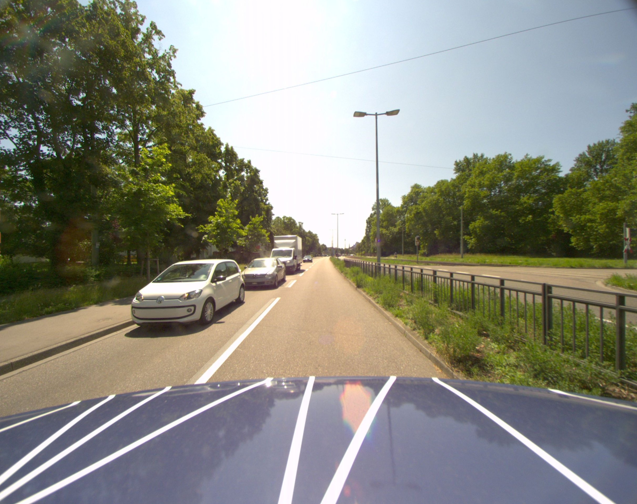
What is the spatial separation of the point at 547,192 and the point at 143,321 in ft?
252

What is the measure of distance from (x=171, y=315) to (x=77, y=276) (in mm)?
10373

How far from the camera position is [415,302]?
638 centimetres

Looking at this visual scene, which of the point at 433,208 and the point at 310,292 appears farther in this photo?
the point at 433,208

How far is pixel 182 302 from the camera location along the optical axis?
5.01 m

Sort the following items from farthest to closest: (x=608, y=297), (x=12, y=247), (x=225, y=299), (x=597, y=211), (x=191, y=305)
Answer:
(x=12, y=247) > (x=597, y=211) > (x=608, y=297) > (x=225, y=299) > (x=191, y=305)

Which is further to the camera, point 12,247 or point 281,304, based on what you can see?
point 12,247

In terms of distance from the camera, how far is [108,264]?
538 inches

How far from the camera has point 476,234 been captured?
5412 centimetres

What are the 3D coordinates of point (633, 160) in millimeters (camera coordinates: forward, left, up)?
(35722, -44854, 12977)

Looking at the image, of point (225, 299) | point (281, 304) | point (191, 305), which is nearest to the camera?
point (191, 305)

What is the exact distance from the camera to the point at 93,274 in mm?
11961

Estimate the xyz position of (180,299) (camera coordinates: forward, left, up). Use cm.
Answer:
(499, 295, -100)

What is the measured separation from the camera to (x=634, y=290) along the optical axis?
365 inches

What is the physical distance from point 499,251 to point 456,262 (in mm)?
26043

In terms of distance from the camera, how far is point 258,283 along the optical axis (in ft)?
35.0

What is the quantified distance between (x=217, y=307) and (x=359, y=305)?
417 cm

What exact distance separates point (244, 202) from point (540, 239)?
64.6 m

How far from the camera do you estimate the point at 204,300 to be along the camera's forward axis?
525 centimetres

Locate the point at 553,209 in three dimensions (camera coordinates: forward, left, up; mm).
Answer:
(40182, -38073, 6805)

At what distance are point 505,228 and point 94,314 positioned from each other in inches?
2895

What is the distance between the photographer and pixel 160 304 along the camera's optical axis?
484cm
